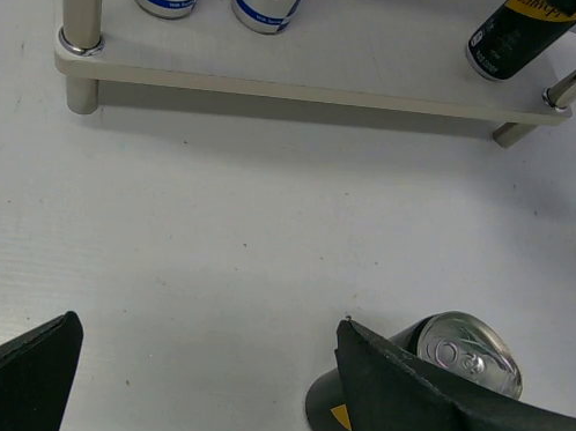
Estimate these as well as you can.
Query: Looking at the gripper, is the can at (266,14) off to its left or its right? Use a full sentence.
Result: Relative to my fingers, the can at (266,14) is on my right.
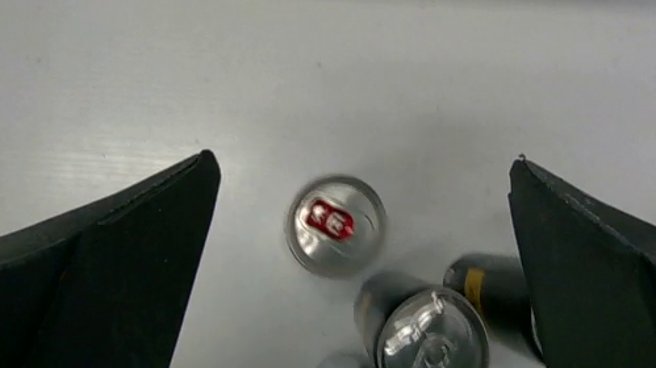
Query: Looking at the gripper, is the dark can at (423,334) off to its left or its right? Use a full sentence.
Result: Relative to my fingers, the dark can at (423,334) is on my right.
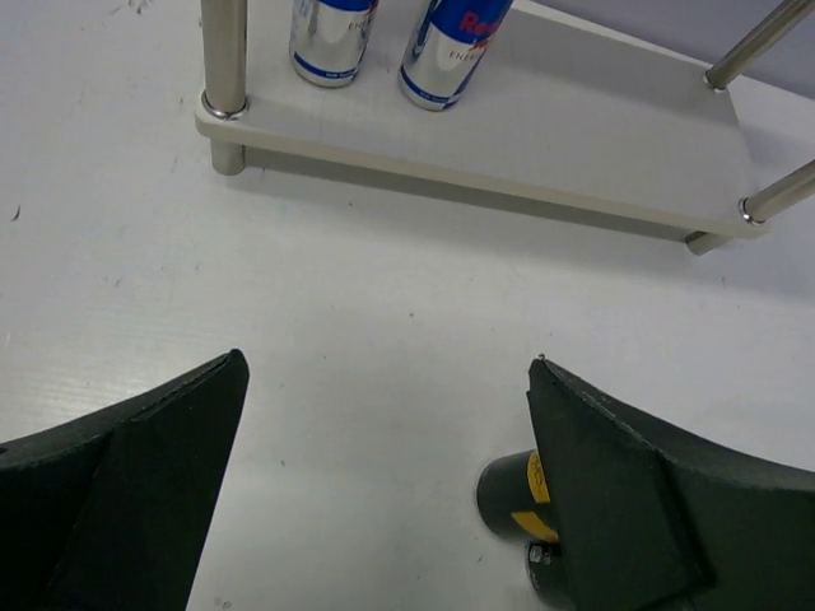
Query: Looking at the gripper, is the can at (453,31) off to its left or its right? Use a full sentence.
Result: Relative to my fingers, the can at (453,31) is on my right.
